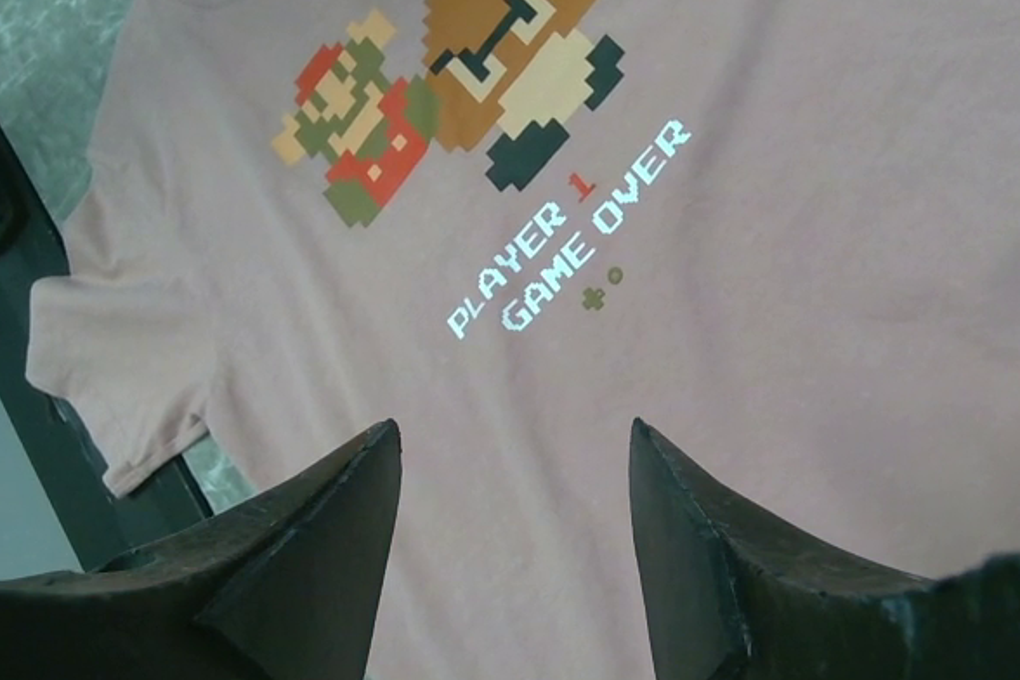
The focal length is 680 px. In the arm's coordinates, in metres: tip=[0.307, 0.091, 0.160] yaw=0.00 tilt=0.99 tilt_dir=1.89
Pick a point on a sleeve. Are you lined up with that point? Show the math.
Sleeve: at (118, 328)
Going straight down, the gripper lands at: (681, 413)
Error right in the picture ≈ -0.369 m
Error up in the picture ≈ 0.047 m
Picture right, in the arm's axes = (cos(yaw), sin(yaw)) = (cos(0.00), sin(0.00)) = (1.000, 0.000)
Picture up, in the arm's axes = (-sin(yaw), cos(yaw)) = (0.000, 1.000)
Move = error right · picture right + error up · picture up = -0.369 · (1.000, 0.000) + 0.047 · (0.000, 1.000) = (-0.369, 0.047) m
New position = tip + move = (0.307, 0.091) + (-0.369, 0.047) = (-0.062, 0.138) m
Length of the move = √((-0.369)² + 0.047²) = 0.372 m
Lined up (within 0.02 m)? 0.372 ≥ 0.02, so no
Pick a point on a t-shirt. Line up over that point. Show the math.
T-shirt: at (516, 202)
Going straight down, the gripper lands at: (681, 413)
Error right in the picture ≈ -0.076 m
Error up in the picture ≈ 0.097 m
Picture right, in the arm's axes = (cos(yaw), sin(yaw)) = (cos(0.00), sin(0.00)) = (1.000, 0.000)
Picture up, in the arm's axes = (-sin(yaw), cos(yaw)) = (0.000, 1.000)
Move = error right · picture right + error up · picture up = -0.076 · (1.000, 0.000) + 0.097 · (0.000, 1.000) = (-0.076, 0.097) m
New position = tip + move = (0.307, 0.091) + (-0.076, 0.097) = (0.231, 0.188) m
Length of the move = √((-0.076)² + 0.097²) = 0.123 m
Lined up before moving (within 0.02 m)? 0.123 ≥ 0.02, so no
